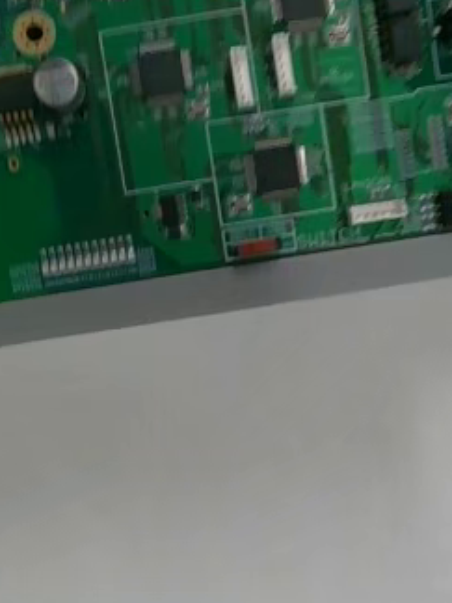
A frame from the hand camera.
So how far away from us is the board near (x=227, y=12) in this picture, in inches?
7 inches
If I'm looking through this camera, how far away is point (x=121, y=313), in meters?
0.17 meters
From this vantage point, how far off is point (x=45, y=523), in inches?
13 inches
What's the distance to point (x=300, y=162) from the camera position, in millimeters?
168 millimeters
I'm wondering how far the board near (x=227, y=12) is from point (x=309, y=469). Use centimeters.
21 centimeters
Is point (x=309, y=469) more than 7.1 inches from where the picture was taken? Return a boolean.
true
